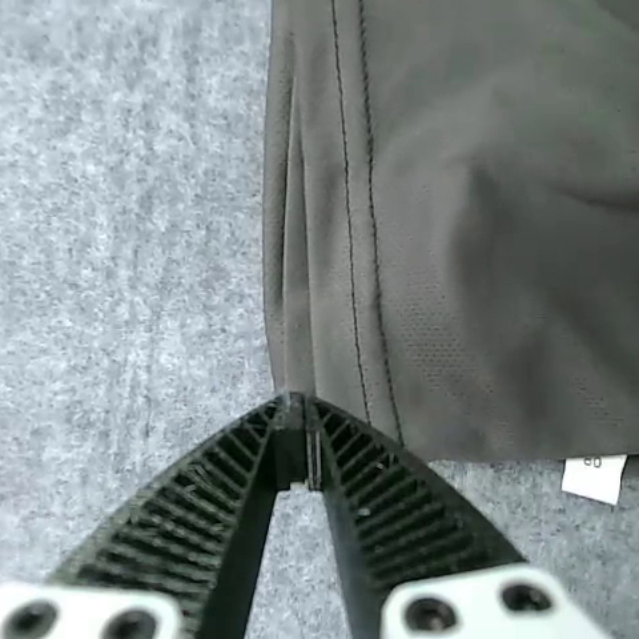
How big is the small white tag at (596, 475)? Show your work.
Real span ≈ 1.5 cm
Edge pixels: (565, 469), (621, 481)
Span in the image = √((621 − 565)² + (481 − 469)²) = 57 px
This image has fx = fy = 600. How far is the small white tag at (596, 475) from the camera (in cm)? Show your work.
Depth = focal length × real span ÷ span in the image = 600 × 1.5 ÷ 57 = 15.8 cm
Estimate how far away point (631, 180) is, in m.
0.149
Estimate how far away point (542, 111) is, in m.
0.150
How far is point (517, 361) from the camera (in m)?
0.156
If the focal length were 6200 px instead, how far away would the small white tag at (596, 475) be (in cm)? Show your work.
Depth = focal length × real span ÷ span in the image = 6200 × 1.5 ÷ 57 = 163.2 cm
